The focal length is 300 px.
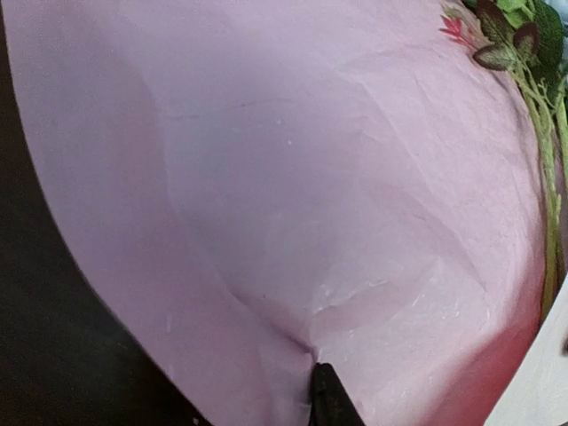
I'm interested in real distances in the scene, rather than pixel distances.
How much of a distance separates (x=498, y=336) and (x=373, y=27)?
194 mm

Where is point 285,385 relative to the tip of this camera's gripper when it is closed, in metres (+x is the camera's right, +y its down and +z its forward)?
(-0.003, 0.009, 0.009)

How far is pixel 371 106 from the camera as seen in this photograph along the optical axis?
0.418 ft

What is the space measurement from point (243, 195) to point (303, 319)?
5.1cm

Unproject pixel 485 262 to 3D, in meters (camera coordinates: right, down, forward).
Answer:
(0.110, 0.023, 0.144)

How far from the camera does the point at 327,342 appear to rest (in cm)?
11.1

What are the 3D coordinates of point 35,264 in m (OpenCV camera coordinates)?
(-0.094, 0.016, 0.081)

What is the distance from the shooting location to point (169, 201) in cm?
10.0

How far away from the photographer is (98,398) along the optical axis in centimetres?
8.4

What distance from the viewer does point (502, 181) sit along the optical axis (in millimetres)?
153

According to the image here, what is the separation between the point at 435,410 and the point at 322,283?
0.103 metres

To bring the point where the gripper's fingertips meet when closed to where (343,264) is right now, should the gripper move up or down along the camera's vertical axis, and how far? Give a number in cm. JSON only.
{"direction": "up", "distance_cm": 3.6}

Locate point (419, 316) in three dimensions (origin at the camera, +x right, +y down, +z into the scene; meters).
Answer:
(0.060, 0.044, 0.126)

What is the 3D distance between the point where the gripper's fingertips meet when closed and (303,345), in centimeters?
1.7

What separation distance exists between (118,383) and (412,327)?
126 mm

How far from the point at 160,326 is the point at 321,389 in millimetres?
59

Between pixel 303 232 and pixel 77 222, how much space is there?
84 mm

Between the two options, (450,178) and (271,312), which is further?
(450,178)

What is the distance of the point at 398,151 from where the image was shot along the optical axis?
0.430ft

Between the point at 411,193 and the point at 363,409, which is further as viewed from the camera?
the point at 411,193

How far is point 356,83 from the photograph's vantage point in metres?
0.125

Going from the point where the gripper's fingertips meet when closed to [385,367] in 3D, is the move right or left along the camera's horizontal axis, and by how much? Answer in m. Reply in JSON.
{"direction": "right", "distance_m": 0.041}

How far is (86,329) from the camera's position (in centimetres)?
8.6

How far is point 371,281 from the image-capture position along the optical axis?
0.388 ft

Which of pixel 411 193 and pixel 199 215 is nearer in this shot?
pixel 199 215
